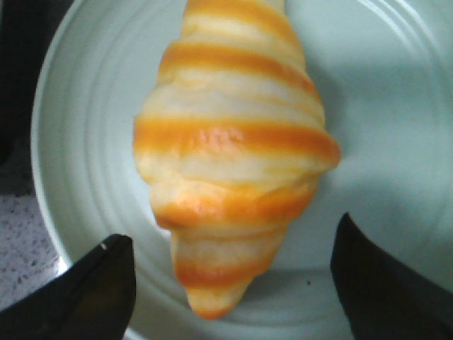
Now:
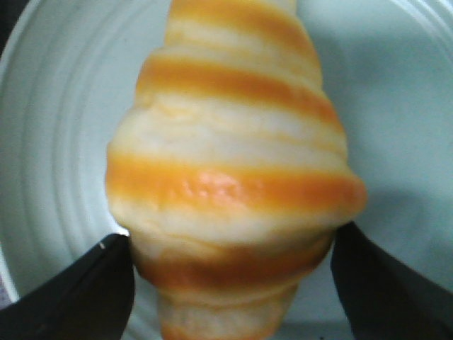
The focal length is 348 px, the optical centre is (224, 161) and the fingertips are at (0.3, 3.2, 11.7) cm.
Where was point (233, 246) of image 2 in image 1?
[236, 183]
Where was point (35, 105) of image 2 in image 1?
[72, 89]
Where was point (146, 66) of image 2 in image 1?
[167, 52]
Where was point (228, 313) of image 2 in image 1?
[231, 244]
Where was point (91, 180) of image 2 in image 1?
[117, 153]
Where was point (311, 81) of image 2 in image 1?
[297, 63]
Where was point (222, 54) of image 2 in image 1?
[229, 39]
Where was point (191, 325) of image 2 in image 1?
[200, 255]
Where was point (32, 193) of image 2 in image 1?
[68, 162]
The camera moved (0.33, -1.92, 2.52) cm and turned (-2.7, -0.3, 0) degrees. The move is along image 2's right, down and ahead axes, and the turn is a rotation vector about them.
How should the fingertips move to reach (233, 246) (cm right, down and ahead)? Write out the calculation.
Same point in image 1: (236, 183)
Lens distortion: small
Corrected for the turn = (236, 183) rotated by (2.7, 0.3, 0) degrees = (238, 167)
Shift in y = 167 − 246 = -79 px
Pixels from centre = 167 − 161 = 6 px
Depth = (focal length × move down − pixels from centre × move ahead) / shift = (348 × (-1.92) − 6 × 2.52) / (-79) = (-668.16 − 15.12) / (-79) = -683.28 / (-79) = 8.6 cm
Right of the camera = (x − centre x) × depth / focal length = (233 − 224) × 8.6 / 348 = 0.2 cm
Down from the camera = (y − centre y) × depth / focal length = (246 − 161) × 8.6 / 348 = 2.1 cm
From the fingertips = (right, down, depth) − fingertips = (0.2, 2.1, 8.6) − (0.3, 3.2, 11.7) = (-0.1, -1.1, -3.1) cm
Between the fingers? no
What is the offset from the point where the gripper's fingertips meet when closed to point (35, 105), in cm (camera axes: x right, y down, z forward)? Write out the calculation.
Same point in image 1: (72, 89)
Lens distortion: small
Corrected for the turn = (72, 89) rotated by (2.7, 0.3, 0) degrees = (73, 72)
Shift in x = 73 − 35 = 38 px
Pixels from centre = 73 − 224 = -151 px
Depth = (focal length × move right − pixels from centre × move ahead) / shift = (348 × 0.33 − (-151) × 2.52) / 38 = (114.84 − (-380.52)) / 38 = 495.36 / 38 = 13.0 cm
Right of the camera = (x − centre x) × depth / focal length = (35 − 224) × 13.0 / 348 = -7.1 cm
Down from the camera = (y − centre y) × depth / focal length = (105 − 161) × 13.0 / 348 = -2.1 cm
From the fingertips = (right, down, depth) − fingertips = (-7.1, -2.1, 13.0) − (0.3, 3.2, 11.7) = (-7.4, -5.3, 1.3) cm
Between the fingers? no
